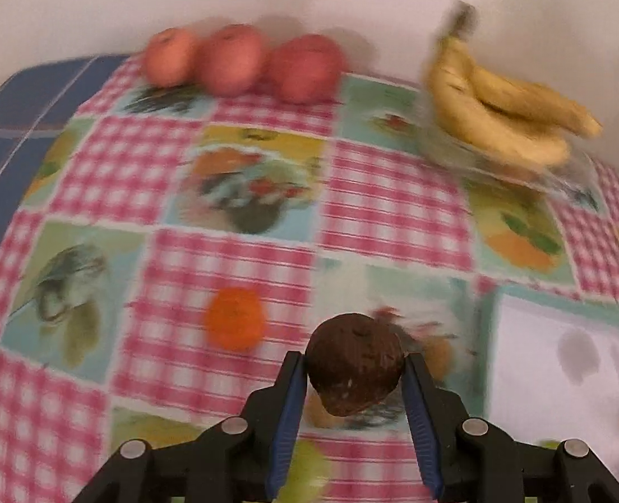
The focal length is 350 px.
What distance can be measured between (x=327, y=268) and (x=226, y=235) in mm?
77

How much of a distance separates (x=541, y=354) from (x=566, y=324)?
0.142ft

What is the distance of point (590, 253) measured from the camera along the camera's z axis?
270 mm

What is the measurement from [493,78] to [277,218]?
0.737ft

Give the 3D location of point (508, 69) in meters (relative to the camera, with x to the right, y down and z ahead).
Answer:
(0.230, -0.225, 0.321)

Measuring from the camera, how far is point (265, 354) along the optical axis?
0.208 metres

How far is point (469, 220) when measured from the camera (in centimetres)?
27.0

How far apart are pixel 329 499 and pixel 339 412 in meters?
0.105

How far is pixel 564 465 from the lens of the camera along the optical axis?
0.153 ft

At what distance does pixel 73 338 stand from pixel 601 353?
431 mm

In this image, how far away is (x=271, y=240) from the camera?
0.244 metres

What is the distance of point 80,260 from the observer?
0.225m

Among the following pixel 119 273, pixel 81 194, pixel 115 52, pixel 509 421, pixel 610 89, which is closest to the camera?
pixel 509 421

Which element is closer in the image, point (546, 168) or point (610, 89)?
point (546, 168)

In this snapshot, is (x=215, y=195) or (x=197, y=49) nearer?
(x=215, y=195)

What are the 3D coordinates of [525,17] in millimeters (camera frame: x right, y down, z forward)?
(228, -270, 262)

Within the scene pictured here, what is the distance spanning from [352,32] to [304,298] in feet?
1.005

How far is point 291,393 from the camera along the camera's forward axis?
0.089 m

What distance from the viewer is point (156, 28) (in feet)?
1.137

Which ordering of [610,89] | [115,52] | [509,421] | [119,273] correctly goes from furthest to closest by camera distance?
[115,52] → [610,89] → [119,273] → [509,421]

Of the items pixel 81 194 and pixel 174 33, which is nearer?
pixel 81 194

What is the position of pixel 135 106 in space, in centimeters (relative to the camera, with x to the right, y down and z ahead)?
(-18.8, -15.4, 31.0)

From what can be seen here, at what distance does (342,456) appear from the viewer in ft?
0.589
